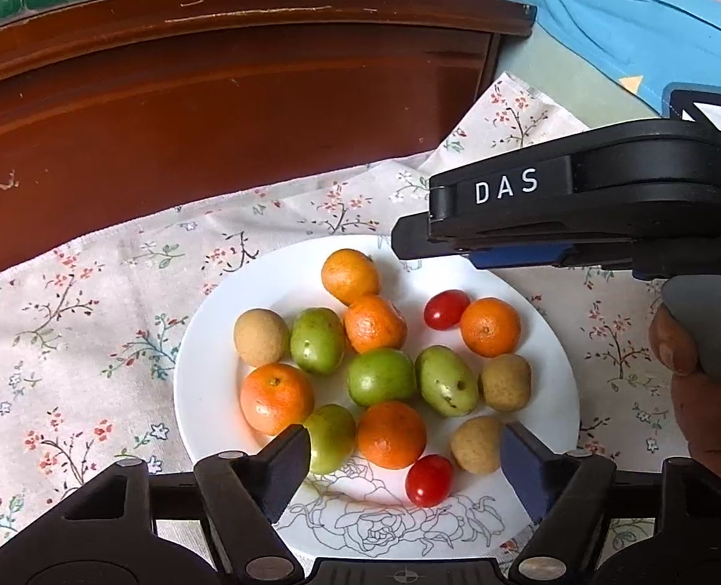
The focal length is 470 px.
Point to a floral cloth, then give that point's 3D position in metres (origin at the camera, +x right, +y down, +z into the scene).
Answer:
[33, 363], at (-0.188, 0.037, 0.215)

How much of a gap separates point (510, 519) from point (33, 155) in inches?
12.85

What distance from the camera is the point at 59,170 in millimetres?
243

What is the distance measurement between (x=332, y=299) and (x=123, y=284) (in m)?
0.13

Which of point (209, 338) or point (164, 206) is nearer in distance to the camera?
point (209, 338)

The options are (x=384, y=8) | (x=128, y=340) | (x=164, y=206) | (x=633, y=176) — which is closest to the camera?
(x=633, y=176)

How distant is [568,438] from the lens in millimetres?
201

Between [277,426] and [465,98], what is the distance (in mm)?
315

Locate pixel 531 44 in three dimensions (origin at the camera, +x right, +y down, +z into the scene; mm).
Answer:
(139, -215, 337)

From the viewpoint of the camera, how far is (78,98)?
22.1 cm

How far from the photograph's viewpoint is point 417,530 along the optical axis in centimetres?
16.8

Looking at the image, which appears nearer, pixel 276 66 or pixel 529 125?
pixel 276 66

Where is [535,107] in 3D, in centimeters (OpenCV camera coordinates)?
(13.1, -14.4, 31.9)

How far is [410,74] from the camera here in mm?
331

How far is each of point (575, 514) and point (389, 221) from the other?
0.29 metres

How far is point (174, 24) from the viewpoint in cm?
21.2

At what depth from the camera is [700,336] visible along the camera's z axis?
0.12m

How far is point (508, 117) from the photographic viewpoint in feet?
1.09
